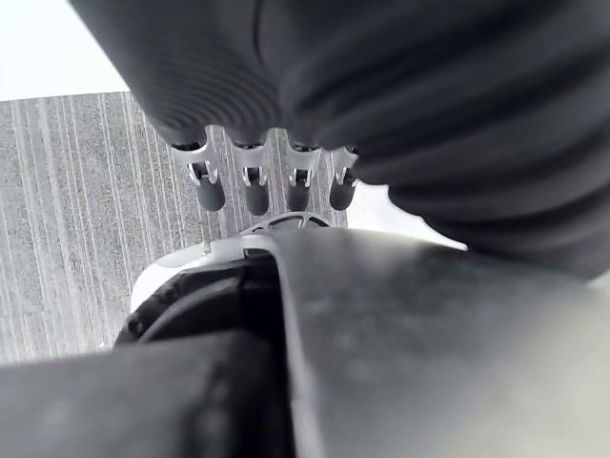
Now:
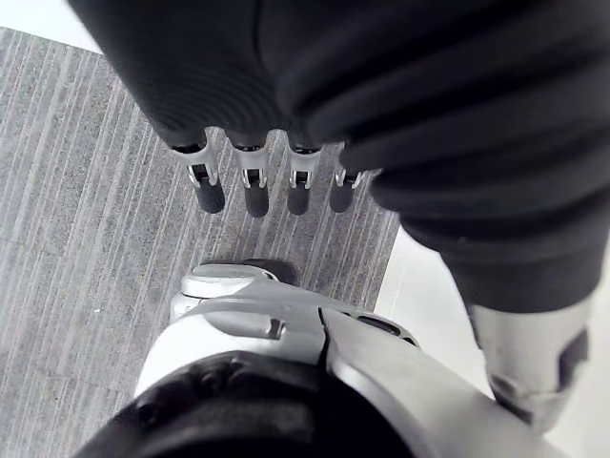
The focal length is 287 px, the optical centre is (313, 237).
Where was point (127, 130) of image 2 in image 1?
[46, 166]
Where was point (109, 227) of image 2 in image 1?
[74, 265]
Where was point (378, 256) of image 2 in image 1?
hidden
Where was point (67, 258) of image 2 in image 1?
[49, 309]
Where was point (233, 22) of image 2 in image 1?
on the gripper
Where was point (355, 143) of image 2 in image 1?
on the gripper
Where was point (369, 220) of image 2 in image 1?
hidden
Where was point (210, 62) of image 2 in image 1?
on the gripper
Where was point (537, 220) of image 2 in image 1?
on the gripper
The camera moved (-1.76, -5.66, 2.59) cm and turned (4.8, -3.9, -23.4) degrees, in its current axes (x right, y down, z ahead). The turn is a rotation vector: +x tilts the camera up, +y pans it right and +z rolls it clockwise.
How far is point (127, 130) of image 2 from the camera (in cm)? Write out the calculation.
In image 1: (46, 166)
Lens distortion: small
Corrected for the turn = (46, 166) rotated by (-4.8, 3.9, 23.4) degrees = (127, 106)
Parallax in y = 106 - 130 = -24 px
Pixels from centre = 106 - 237 = -131 px
Depth = (focal length * move down - pixels from centre * move ahead) / parallax = (287 * (-5.66) - (-131) * 2.59) / (-24) = (-1624.42 - (-339.29)) / (-24) = -1285.13 / (-24) = 53.5 cm
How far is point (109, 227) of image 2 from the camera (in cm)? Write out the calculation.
In image 1: (74, 265)
Lens distortion: small
Corrected for the turn = (74, 265) rotated by (-4.8, 3.9, 23.4) degrees = (109, 198)
Parallax in y = 198 - 227 = -29 px
Pixels from centre = 198 - 237 = -39 px
Depth = (focal length * move down - pixels from centre * move ahead) / parallax = (287 * (-5.66) - (-39) * 2.59) / (-29) = (-1624.42 - (-101.01)) / (-29) = -1523.41 / (-29) = 52.5 cm
